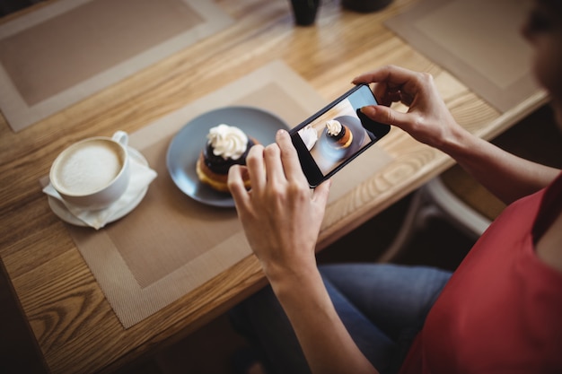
true width of the white saucer:
130 mm
more remote of the gray plate and the smartphone:
the gray plate
width across the white coffee cup:
106 mm
grip width for the smartphone:
70 mm
the smartphone length estimate:
120 mm
